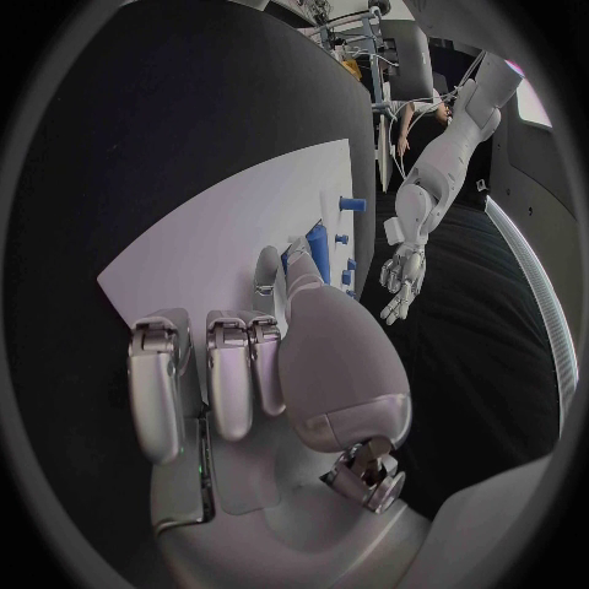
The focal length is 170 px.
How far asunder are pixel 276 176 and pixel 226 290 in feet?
0.315

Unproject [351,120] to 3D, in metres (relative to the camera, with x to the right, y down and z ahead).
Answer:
(0.138, -0.313, 0.278)

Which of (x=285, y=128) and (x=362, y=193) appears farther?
(x=362, y=193)

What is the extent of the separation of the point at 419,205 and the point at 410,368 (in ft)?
2.341

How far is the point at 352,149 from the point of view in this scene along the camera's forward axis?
0.300m

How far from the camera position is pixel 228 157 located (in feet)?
0.330

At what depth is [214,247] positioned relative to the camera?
0.348 ft

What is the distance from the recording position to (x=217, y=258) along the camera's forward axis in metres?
0.110

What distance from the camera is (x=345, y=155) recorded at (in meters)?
0.265

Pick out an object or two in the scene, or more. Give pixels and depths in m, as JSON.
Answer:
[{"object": "blue block", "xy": [317, 252], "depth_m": 0.171}, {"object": "board", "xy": [221, 234], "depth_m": 0.109}]

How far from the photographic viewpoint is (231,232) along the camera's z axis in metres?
0.115

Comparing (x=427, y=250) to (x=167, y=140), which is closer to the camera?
(x=167, y=140)

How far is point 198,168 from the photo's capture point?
0.280 feet

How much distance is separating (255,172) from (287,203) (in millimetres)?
46

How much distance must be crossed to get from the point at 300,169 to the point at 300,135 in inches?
1.40

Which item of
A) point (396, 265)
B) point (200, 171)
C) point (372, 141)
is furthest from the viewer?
point (372, 141)

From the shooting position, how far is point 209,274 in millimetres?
106

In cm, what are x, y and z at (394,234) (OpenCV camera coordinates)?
(23.8, -10.8, 32.4)
